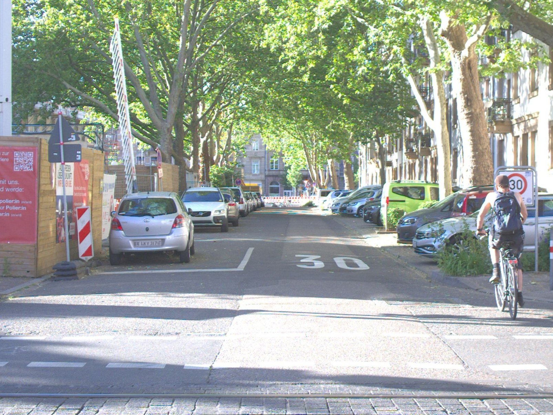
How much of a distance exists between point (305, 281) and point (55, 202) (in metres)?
5.21

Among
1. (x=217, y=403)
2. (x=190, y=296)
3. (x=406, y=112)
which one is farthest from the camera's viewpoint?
(x=406, y=112)

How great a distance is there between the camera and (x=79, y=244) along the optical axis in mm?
21445

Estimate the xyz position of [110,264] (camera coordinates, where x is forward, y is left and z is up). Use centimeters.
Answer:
(2496, 349, -119)

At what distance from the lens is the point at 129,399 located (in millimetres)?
9022

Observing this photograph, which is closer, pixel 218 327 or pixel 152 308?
pixel 218 327

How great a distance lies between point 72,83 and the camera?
2507 inches

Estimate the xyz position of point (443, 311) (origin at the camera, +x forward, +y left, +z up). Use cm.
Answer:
(1570, -221, -137)

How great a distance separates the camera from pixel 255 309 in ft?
52.2

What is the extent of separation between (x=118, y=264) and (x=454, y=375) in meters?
15.5

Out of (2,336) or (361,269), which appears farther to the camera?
(361,269)

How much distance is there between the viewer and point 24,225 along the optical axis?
21263mm

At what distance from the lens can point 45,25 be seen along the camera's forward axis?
54627 mm

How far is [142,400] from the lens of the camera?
911 centimetres

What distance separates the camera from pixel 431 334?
1317 cm

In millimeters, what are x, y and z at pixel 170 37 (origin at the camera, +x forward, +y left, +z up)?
(67357, 6046, 9622)

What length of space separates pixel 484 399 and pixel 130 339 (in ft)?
15.2

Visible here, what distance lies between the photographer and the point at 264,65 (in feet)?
223

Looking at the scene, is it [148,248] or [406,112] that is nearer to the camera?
[148,248]

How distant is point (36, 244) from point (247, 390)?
12273 mm

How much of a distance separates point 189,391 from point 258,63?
59.8m

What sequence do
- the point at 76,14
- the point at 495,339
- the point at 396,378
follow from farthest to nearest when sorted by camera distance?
the point at 76,14 > the point at 495,339 > the point at 396,378

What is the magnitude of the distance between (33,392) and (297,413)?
2243 mm
